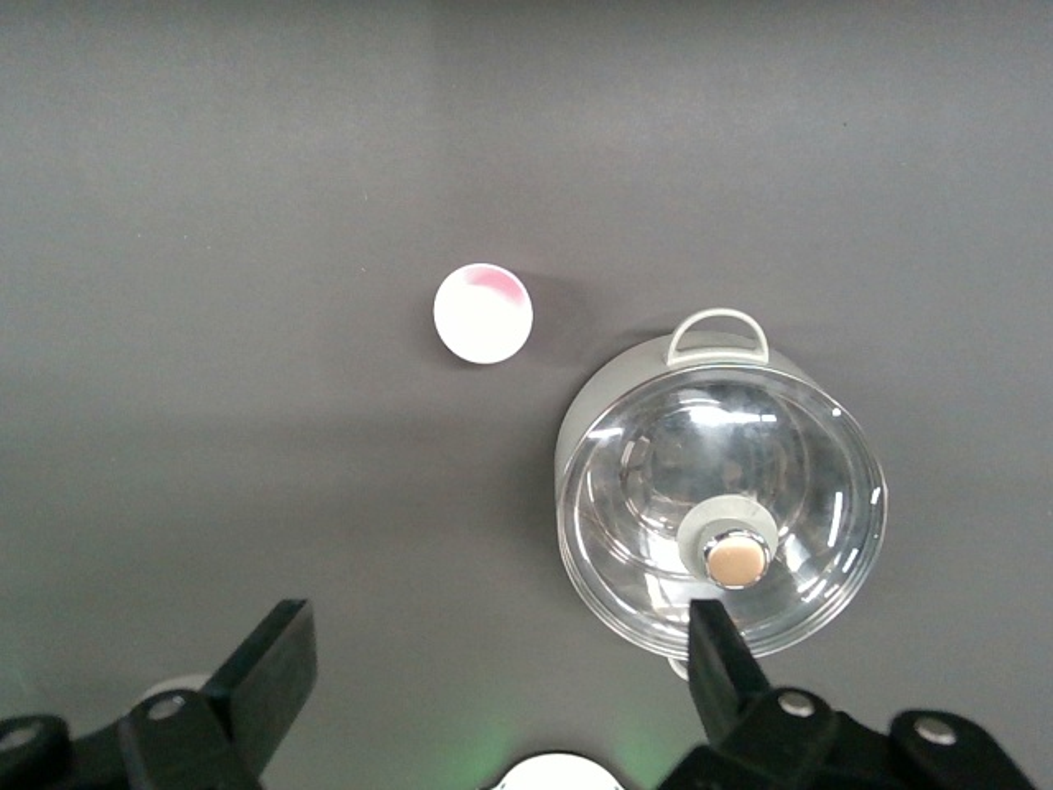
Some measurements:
open gripper how much for the small pale-pink plastic tumbler in mm? Just the number. 84
